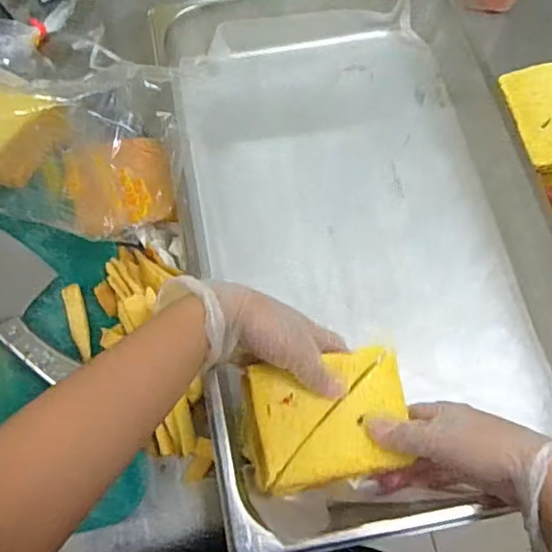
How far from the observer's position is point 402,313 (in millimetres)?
548

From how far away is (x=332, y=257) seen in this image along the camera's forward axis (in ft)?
1.86

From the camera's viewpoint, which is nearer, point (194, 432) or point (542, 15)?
point (194, 432)

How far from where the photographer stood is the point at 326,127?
629 mm

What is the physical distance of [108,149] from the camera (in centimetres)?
53.2

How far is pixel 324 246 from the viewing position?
57.0 centimetres

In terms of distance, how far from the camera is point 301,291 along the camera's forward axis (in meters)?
0.55

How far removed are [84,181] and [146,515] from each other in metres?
0.29

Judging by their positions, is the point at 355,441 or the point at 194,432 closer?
the point at 355,441

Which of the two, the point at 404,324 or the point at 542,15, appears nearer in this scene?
the point at 404,324

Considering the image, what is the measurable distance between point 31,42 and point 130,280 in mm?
329

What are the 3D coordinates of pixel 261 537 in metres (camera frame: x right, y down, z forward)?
(-0.011, 0.183, 0.414)

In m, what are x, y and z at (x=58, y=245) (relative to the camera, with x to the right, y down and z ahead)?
(-0.203, -0.029, 0.529)

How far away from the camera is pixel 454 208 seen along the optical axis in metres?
0.58

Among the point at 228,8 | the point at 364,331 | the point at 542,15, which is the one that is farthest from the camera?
the point at 542,15

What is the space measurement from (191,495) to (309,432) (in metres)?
0.13

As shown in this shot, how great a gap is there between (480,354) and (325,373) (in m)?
0.18

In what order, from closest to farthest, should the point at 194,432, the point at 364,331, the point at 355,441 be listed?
the point at 355,441 → the point at 194,432 → the point at 364,331

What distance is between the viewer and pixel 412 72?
0.64 m

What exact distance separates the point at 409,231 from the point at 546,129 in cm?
15.6

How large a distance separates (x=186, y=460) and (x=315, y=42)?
0.47 m

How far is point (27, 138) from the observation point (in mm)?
516

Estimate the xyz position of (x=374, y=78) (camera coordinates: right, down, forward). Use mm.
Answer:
(111, -224, 648)
